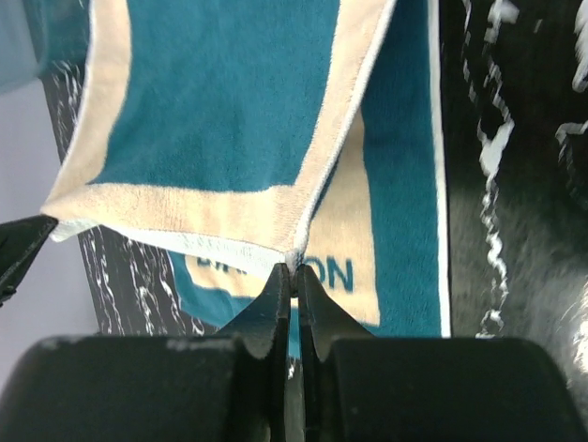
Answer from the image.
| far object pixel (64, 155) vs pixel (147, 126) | pixel (64, 155) |
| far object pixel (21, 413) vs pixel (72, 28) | pixel (72, 28) |
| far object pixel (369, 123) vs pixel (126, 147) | pixel (126, 147) |
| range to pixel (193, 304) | 46.1 cm |
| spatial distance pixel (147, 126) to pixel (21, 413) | 33.1 cm |
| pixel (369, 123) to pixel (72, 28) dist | 39.1 cm |
